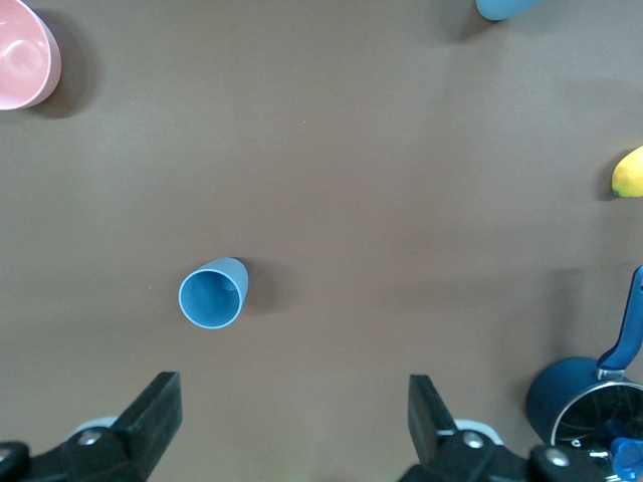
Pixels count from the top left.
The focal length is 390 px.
(1) Depth of the spot at pixel 494,61 from the viewer? (in inches) Digits only.
Solution: 20.4
(2) 14 in: is the spot at pixel 84,101 farther than that from the camera?
Solution: Yes
(3) What's the depth to the spot at pixel 288,212? (in inches) Digits only.
Solution: 22.0
(4) Depth estimate for the spot at pixel 503,289, please. (in inches) Digits only.
Solution: 22.9
